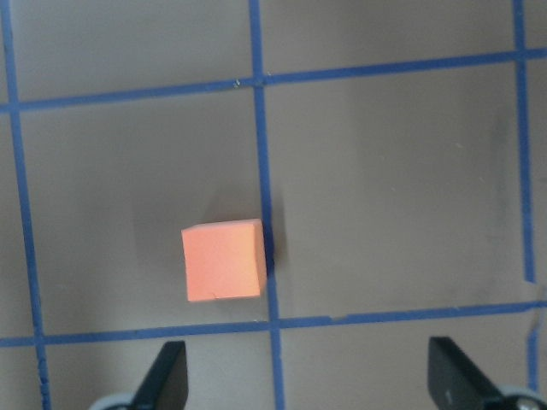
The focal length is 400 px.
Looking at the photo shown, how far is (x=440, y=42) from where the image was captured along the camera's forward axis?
36.4 centimetres

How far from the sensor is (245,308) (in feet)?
1.269

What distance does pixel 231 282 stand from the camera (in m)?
0.326

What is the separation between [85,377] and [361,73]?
403mm

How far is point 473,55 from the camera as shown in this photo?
0.363 meters

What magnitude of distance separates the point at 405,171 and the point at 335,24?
15.1 cm

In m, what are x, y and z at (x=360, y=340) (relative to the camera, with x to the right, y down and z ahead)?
(0.083, 0.129, 0.383)

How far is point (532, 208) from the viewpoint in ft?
1.207

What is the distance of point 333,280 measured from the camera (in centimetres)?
38.1

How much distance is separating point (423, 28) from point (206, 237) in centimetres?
27.3

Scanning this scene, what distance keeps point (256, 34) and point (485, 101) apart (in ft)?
0.724

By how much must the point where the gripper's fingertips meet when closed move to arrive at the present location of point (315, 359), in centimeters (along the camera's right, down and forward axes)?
(2.8, 9.1, 22.5)

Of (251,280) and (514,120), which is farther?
(514,120)

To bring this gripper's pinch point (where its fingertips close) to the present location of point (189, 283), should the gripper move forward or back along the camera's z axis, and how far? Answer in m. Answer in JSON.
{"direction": "forward", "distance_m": 0.168}

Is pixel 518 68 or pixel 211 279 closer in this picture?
pixel 211 279

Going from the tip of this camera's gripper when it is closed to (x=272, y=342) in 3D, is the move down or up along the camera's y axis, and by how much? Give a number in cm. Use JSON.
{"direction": "down", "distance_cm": 7.5}

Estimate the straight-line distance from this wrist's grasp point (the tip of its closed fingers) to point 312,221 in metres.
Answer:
0.224

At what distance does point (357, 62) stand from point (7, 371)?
0.465m

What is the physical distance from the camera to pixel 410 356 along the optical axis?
381 mm

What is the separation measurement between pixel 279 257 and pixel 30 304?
0.839 ft

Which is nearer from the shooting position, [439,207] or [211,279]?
[211,279]

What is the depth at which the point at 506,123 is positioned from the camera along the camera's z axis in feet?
1.197

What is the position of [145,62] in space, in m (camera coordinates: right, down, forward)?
(-0.123, -0.137, 0.378)

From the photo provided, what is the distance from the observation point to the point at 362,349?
1.257 feet

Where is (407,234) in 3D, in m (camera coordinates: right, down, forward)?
(0.125, 0.027, 0.375)
